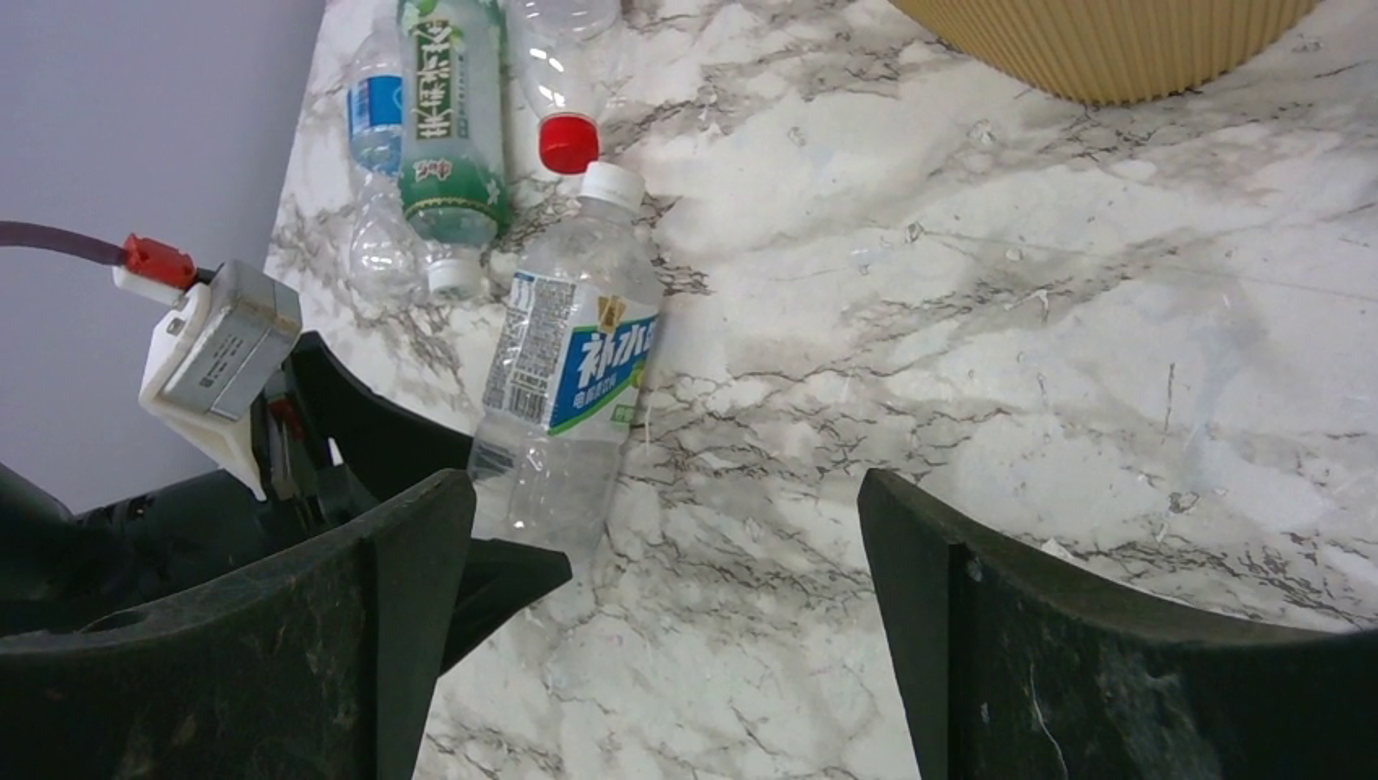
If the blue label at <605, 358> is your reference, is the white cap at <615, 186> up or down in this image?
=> up
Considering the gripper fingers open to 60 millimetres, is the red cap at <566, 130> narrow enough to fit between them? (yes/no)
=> yes
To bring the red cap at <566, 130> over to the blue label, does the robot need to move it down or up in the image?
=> down
